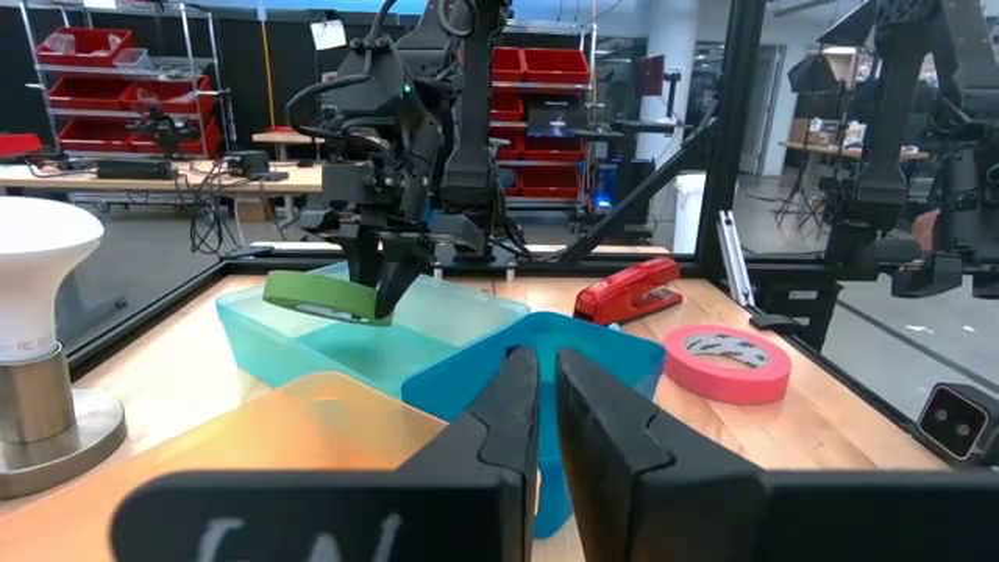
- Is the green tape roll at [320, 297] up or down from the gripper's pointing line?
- down
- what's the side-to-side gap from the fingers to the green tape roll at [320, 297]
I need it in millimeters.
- left 164mm
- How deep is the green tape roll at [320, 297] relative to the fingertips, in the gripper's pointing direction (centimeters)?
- 29.6cm
